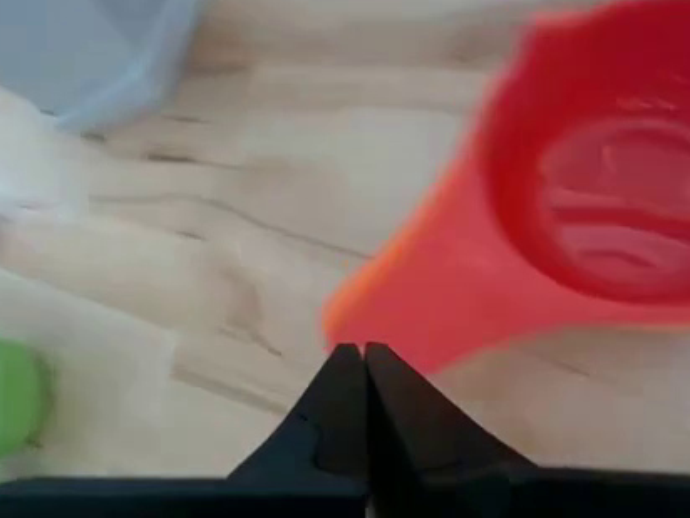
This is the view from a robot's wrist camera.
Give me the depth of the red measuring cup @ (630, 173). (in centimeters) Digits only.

17.3

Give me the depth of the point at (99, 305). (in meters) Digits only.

0.270

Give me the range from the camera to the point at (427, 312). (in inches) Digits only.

5.7

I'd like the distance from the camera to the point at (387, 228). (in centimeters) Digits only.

21.8

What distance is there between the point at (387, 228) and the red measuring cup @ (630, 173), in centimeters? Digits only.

8.4

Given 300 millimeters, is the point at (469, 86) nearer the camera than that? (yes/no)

Yes

